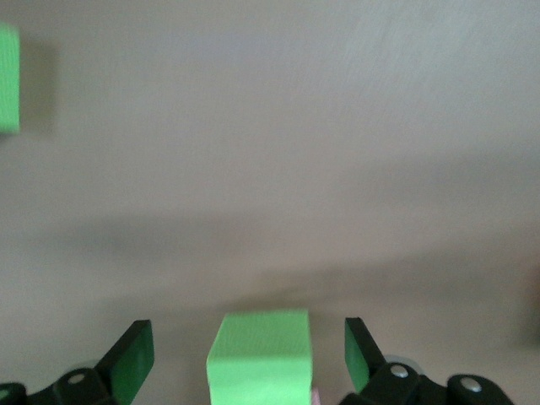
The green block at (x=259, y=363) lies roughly 21 millimetres from the fingertips.
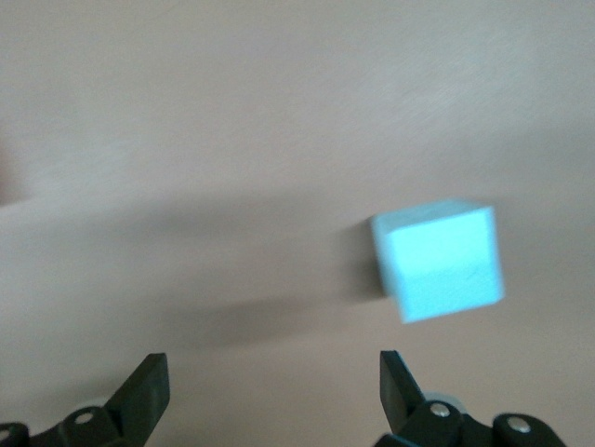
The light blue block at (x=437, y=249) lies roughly 114 millimetres from the fingertips.
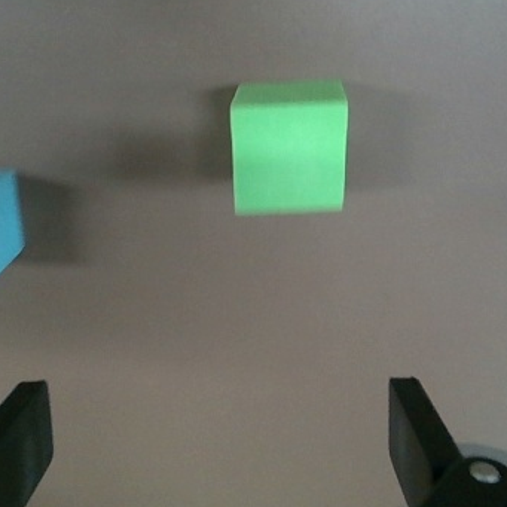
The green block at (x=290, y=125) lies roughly 157 millimetres from the fingertips.
